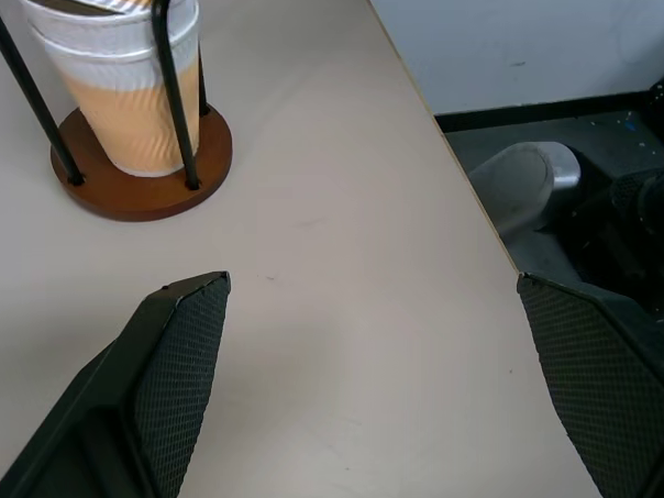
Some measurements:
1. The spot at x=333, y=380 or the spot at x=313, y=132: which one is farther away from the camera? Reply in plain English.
The spot at x=313, y=132, I'd say.
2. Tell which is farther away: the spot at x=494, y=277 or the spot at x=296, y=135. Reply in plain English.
I think the spot at x=296, y=135.
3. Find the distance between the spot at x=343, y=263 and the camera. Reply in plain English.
Maybe 24.5 cm.
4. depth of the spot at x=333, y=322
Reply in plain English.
22.7 cm or so.
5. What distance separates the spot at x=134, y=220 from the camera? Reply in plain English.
Somewhere near 24.7 cm.
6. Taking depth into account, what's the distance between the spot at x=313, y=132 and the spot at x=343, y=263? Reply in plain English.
Straight line: 10.0 cm.
